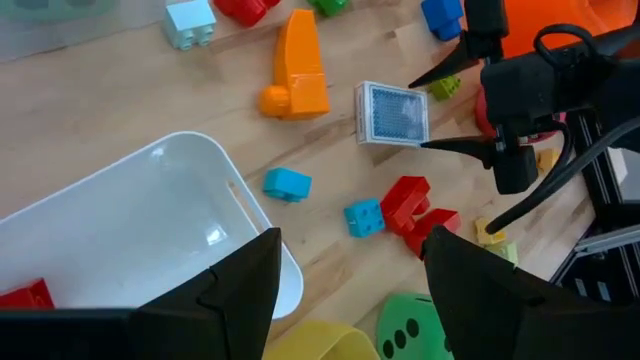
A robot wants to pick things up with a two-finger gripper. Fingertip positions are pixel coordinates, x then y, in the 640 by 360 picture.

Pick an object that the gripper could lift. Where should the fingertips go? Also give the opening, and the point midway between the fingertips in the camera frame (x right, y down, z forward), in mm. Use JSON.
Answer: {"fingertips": [[387, 238], [401, 168]], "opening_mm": 81, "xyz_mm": [80, 22, 361]}

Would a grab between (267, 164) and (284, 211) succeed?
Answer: Yes

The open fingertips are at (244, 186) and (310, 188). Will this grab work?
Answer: No

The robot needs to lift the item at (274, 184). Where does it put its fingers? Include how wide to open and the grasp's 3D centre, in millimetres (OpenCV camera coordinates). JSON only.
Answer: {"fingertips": [[263, 156], [295, 217]], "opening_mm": 64, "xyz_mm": [-39, 4, 296]}

